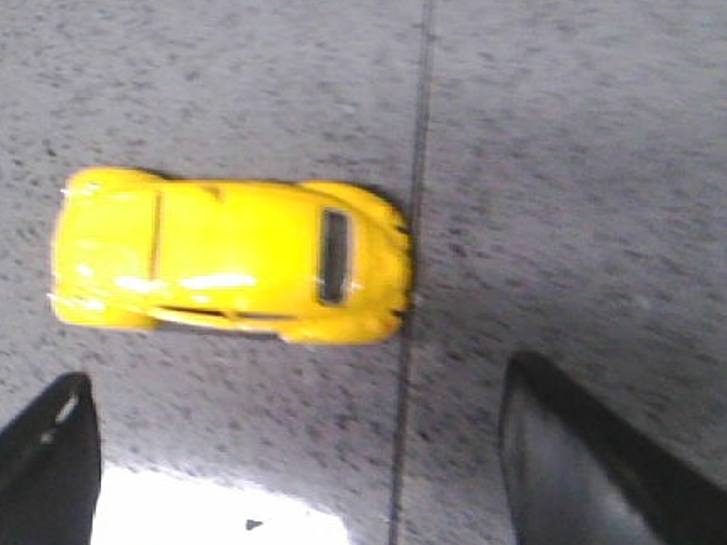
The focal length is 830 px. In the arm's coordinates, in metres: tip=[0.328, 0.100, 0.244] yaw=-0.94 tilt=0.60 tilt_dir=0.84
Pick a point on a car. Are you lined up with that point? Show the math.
Car: pixel (303, 261)
Going straight down, the gripper lands at: (375, 407)
Gap right in the picture ≈ -0.015 m
Gap up in the picture ≈ 0.038 m
Picture right, in the arm's axes = (cos(yaw), sin(yaw)) = (cos(-0.94), sin(-0.94)) = (0.590, -0.808)
Picture up, in the arm's axes = (-sin(yaw), cos(yaw)) = (0.808, 0.590)
Move = gap right × picture right + gap up × picture up = -0.015 × (0.590, -0.808) + 0.038 × (0.808, 0.590) = (0.022, 0.035) m
Goal = tip + move = (0.328, 0.100) + (0.022, 0.035) = (0.350, 0.135) m
Length of the move = √(0.022² + 0.035²) = 0.041 m
Lined up (within 0.02 m)? 0.041 ≥ 0.02, so no
